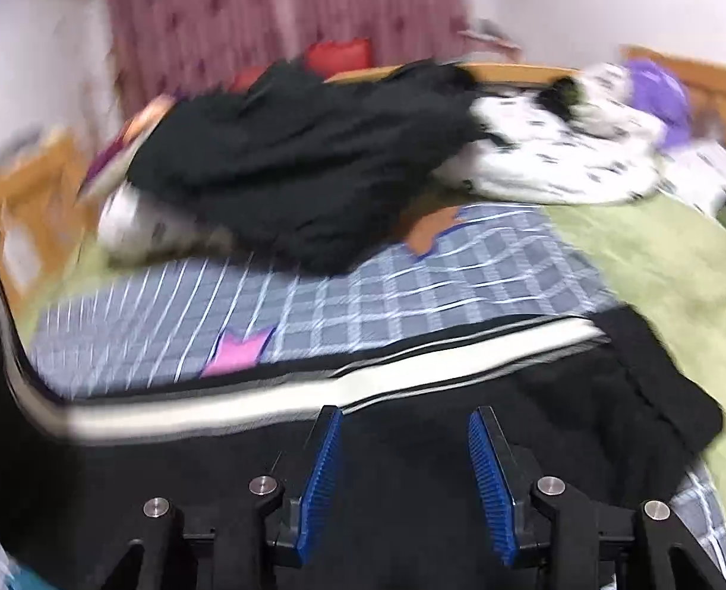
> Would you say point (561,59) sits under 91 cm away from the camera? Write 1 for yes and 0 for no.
0
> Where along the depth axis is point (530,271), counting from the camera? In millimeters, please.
Point (530,271) sits about 399 mm away.
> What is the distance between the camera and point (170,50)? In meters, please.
Estimated at 1.725 m.
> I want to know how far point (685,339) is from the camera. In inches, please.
Roughly 10.8 in.
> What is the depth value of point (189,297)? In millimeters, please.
Close to 515 mm.
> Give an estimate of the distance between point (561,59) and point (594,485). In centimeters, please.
Approximately 192.1 cm.
